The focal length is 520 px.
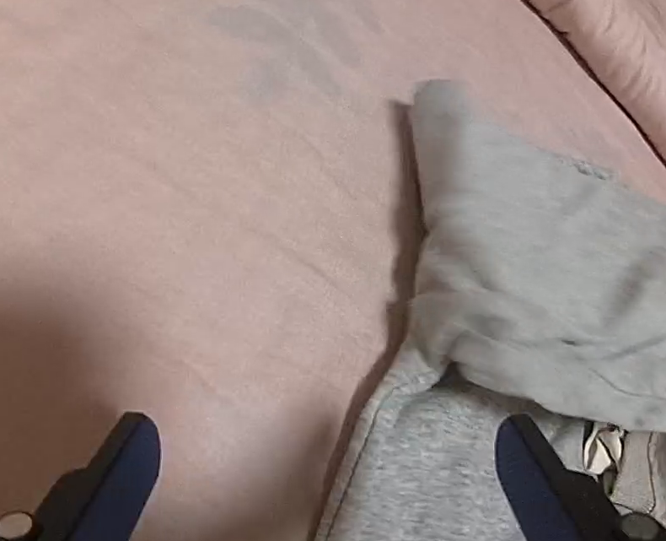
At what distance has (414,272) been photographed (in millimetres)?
234

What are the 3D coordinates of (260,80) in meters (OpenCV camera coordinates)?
(-0.034, -0.090, 0.235)

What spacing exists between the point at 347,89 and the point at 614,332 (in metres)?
0.19

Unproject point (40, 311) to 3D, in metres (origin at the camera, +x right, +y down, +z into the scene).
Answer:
(-0.093, 0.012, 0.147)

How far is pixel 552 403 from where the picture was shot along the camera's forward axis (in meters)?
0.21

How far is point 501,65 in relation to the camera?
371mm

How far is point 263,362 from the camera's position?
0.18 m

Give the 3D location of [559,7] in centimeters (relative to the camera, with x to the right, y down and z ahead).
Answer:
(23.2, -27.4, 45.6)

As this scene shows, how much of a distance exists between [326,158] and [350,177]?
14 millimetres

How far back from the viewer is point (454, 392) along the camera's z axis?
0.705ft

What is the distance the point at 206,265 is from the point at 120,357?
0.05 m

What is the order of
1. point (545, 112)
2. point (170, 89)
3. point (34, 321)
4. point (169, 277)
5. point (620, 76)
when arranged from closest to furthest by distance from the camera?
point (34, 321), point (169, 277), point (170, 89), point (545, 112), point (620, 76)

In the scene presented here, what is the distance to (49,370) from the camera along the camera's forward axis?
0.469 ft

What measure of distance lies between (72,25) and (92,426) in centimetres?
16.7

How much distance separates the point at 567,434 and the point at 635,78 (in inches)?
16.61

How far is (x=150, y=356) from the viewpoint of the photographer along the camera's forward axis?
162 millimetres

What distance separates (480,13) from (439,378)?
332mm

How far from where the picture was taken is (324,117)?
0.24 m

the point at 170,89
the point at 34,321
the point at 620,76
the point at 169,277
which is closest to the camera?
the point at 34,321

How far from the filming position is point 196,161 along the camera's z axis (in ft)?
0.65

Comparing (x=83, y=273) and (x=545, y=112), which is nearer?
(x=83, y=273)

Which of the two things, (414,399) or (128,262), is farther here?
(414,399)

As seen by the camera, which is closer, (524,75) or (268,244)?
(268,244)
